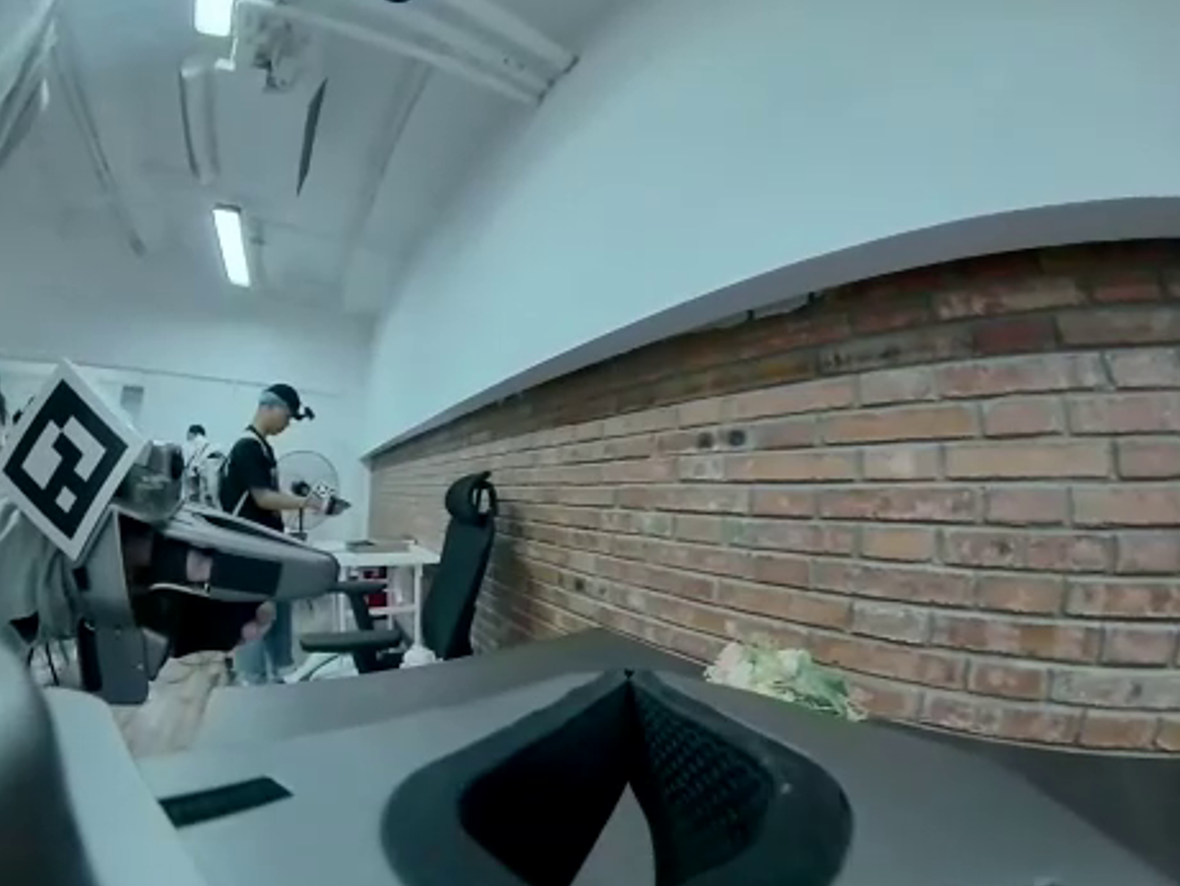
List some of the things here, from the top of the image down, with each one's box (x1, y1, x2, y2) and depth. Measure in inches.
black office chair: [299, 471, 499, 673]; 44.9 in
white desk: [312, 540, 440, 648]; 59.9 in

